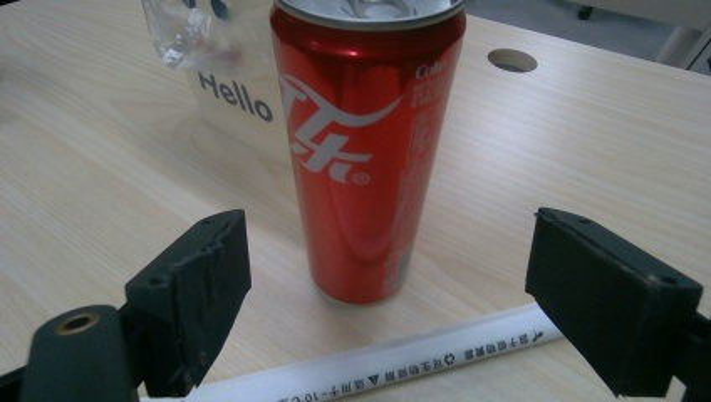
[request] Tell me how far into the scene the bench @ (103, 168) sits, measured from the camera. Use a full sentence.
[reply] The bench @ (103, 168) appears at a camera distance of 26.0 centimeters.
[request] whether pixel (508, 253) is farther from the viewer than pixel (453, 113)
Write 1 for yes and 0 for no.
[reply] 0
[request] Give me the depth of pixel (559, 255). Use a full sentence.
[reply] The camera's distance to pixel (559, 255) comes out to 8.3 centimeters.
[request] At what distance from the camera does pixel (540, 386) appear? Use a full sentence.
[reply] The distance from the camera to pixel (540, 386) is 17.2 centimeters.
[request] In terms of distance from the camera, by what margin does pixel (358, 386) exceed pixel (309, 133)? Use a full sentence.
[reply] How much farther pixel (358, 386) is than pixel (309, 133) from the camera: 4.7 centimeters.
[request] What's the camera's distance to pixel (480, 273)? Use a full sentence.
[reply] Relative to the camera, pixel (480, 273) sits at a depth of 21.0 centimeters.
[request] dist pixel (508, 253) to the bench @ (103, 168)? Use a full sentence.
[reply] distance from pixel (508, 253) to the bench @ (103, 168) is roughly 28.2 centimeters
